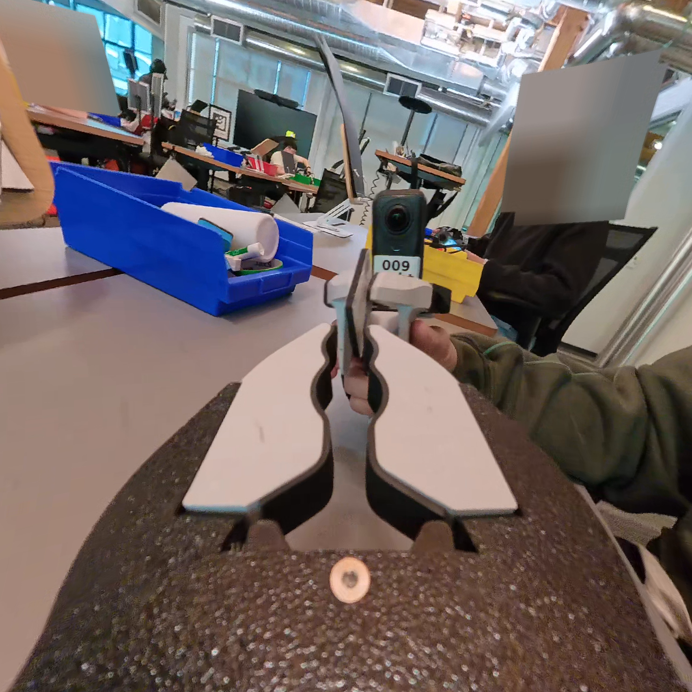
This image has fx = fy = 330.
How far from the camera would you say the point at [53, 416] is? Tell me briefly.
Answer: It's roughly 21.8cm from the lens.
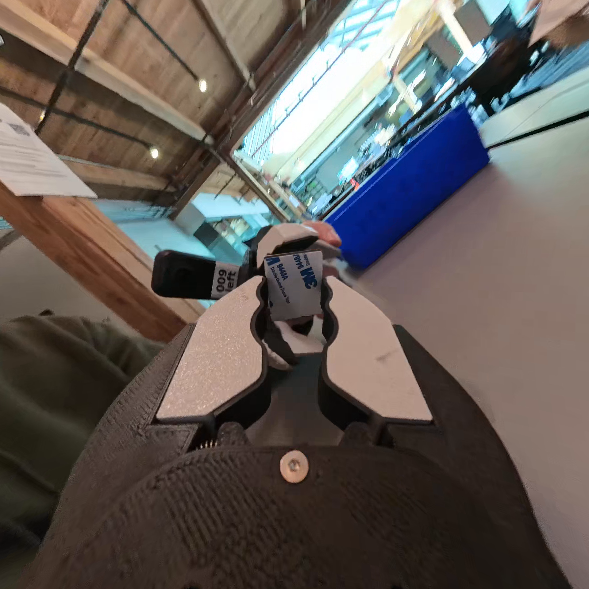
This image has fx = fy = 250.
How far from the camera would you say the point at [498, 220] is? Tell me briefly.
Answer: It's roughly 25.7cm from the lens.
